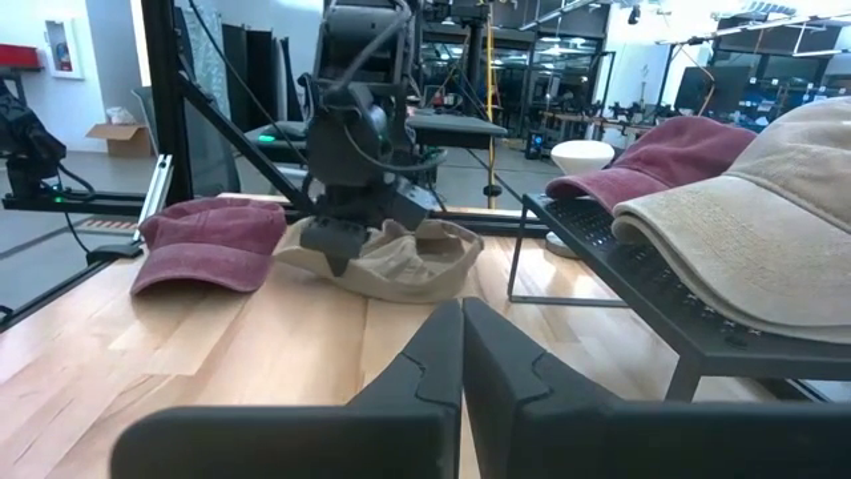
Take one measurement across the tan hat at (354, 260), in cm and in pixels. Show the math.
True span: about 24.0 cm
Opposite edges: (278, 259), (473, 262)
Span in pixels = sqrt((473 - 278)^2 + (262 - 259)^2) = 195 px
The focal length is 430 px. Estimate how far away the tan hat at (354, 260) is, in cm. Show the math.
Distance = focal length * true span / span in pixels = 430 * 24.0 / 195 = 52.9 cm
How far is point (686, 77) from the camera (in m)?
4.220
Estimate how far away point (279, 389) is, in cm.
35.8
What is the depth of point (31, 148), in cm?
68.9
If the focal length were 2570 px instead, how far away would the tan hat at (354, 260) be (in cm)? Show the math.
Distance = focal length * true span / span in pixels = 2570 * 24.0 / 195 = 316.3 cm
